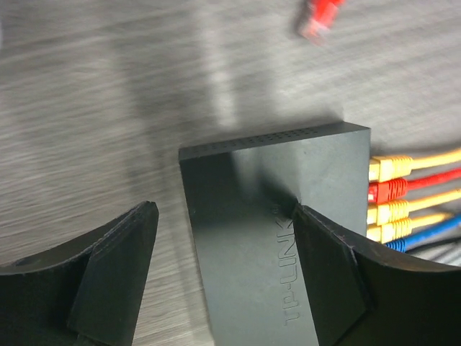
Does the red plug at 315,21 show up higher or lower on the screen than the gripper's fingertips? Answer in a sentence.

In the frame, the red plug at 315,21 appears higher than the gripper's fingertips.

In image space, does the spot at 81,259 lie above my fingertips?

No.

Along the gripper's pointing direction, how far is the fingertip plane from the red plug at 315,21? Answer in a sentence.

The axial distance from the jaws to the red plug at 315,21 is 6.7 centimetres.

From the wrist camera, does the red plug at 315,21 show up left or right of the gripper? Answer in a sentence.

In this image, the red plug at 315,21 sits on the gripper's right.

